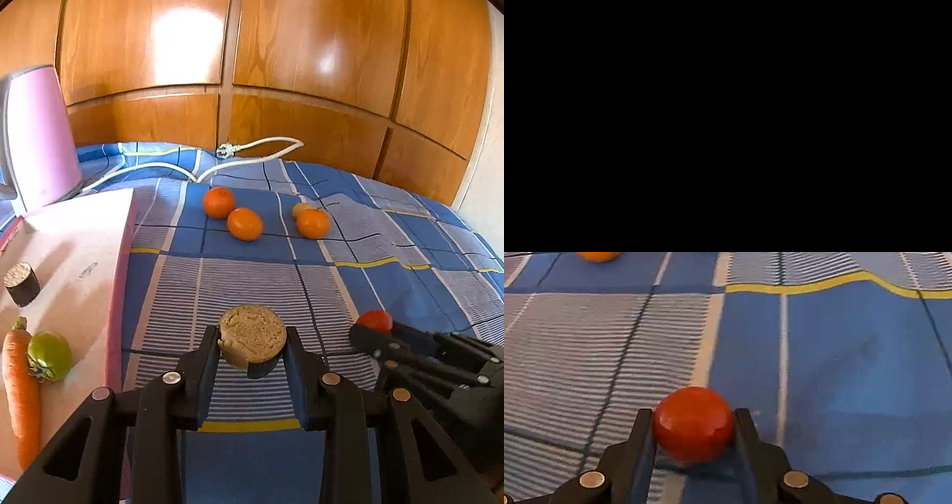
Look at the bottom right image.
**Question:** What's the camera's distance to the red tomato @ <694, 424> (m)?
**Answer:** 0.107

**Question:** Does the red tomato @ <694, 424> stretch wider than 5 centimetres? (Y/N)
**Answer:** N

